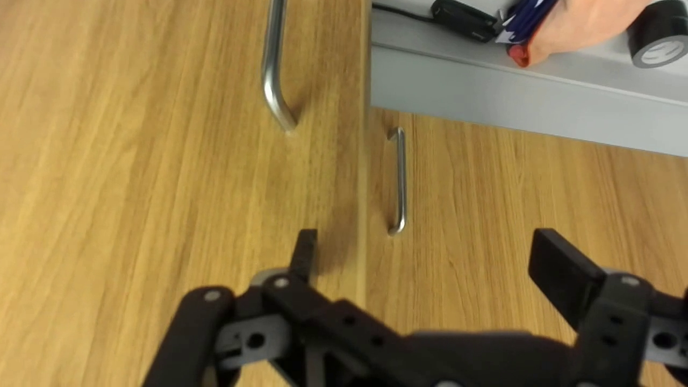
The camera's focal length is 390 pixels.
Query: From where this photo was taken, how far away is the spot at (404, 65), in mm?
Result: 908
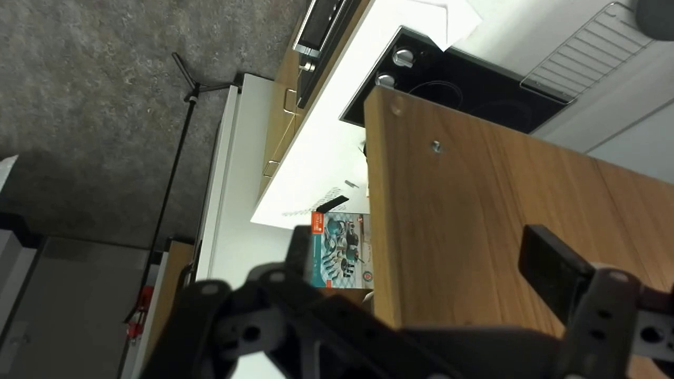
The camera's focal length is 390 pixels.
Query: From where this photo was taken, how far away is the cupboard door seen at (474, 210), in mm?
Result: 213
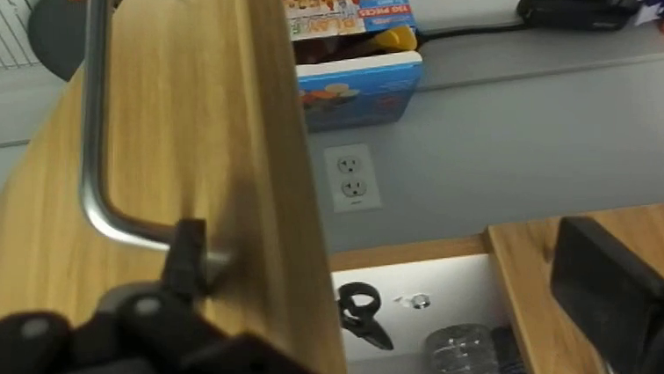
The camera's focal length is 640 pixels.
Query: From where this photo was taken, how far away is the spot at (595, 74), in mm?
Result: 1058
